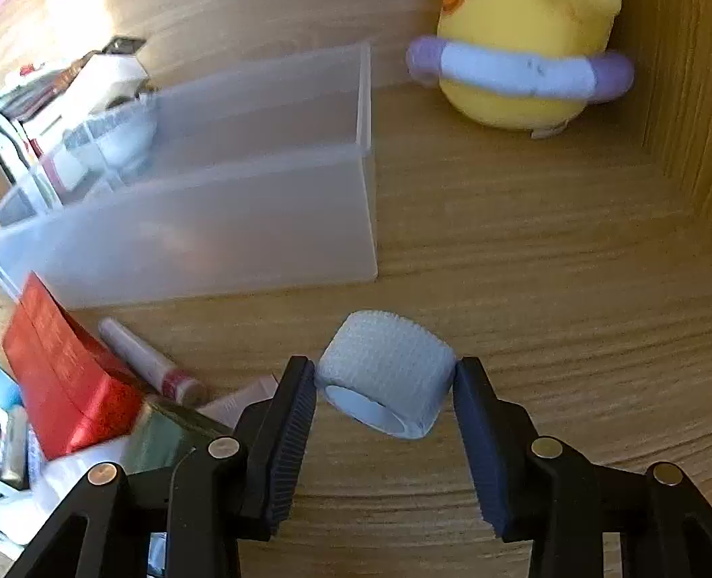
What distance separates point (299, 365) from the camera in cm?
10.9

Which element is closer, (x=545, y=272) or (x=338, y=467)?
(x=338, y=467)

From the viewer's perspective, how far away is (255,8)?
0.32 meters

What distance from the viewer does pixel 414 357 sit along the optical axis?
11.0 centimetres

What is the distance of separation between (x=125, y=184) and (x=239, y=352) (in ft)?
0.81

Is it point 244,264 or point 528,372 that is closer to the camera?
point 528,372

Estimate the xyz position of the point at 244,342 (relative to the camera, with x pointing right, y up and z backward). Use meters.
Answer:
(-0.053, -0.025, -0.190)

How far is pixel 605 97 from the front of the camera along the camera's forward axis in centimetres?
18.7

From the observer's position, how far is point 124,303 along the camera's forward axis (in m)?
0.22

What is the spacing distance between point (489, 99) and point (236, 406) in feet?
0.73

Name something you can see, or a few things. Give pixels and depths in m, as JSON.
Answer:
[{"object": "box", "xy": [200, 224], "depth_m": 0.174}, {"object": "white tape roll", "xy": [385, 372], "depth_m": 0.108}, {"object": "toy chick", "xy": [522, 17], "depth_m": 0.185}]

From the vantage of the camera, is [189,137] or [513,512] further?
[189,137]

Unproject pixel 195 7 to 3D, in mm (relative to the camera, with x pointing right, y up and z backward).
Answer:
(-160, 267, -311)

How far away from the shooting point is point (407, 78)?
36.4cm

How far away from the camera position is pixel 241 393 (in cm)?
16.6

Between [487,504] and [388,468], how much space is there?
70 millimetres

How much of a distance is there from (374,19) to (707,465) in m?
0.40

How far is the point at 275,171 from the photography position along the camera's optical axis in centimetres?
15.2
